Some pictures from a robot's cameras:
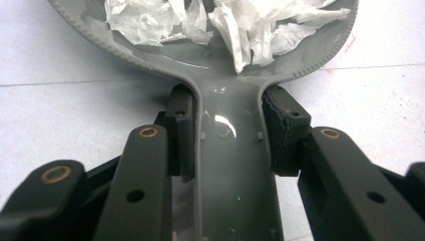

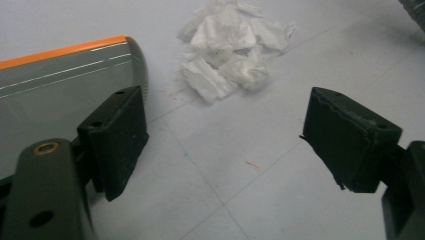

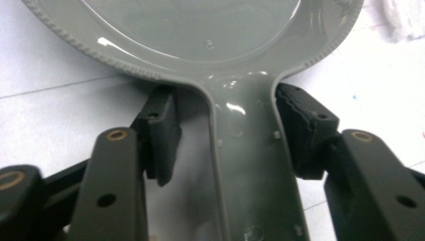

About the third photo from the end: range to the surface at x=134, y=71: 11.4 centimetres.
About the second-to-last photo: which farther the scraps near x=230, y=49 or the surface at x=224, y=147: The scraps near x=230, y=49.
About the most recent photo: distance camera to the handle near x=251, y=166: 8.1 centimetres.
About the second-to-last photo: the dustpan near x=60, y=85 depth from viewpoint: 19.3 centimetres.
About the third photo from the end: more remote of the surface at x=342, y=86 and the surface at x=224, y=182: The surface at x=342, y=86.
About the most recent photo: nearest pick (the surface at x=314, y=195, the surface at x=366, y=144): The surface at x=366, y=144.
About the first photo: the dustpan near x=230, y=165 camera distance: 8.2 centimetres.
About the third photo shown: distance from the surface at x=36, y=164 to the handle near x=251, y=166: 9.1 centimetres.
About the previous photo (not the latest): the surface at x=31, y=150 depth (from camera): 6.7 centimetres.
